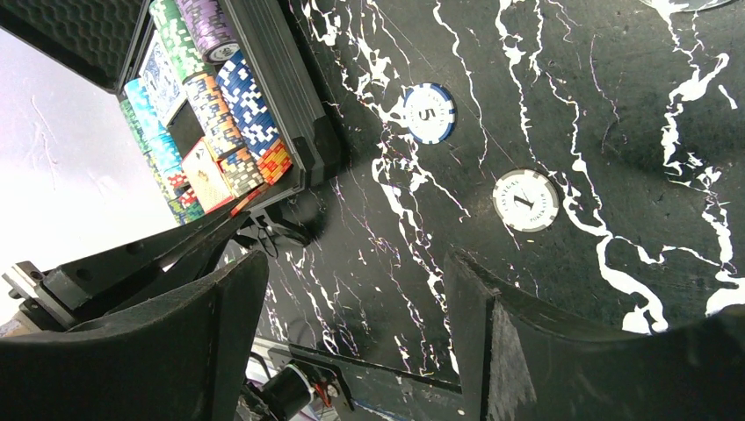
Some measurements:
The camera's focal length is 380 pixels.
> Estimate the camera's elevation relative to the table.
8.4 inches
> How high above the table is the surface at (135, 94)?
2.5 inches
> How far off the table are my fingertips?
5.1 inches
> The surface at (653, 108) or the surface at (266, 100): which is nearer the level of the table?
the surface at (653, 108)
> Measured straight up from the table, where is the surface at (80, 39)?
3.0 inches
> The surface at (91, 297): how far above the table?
7.9 inches
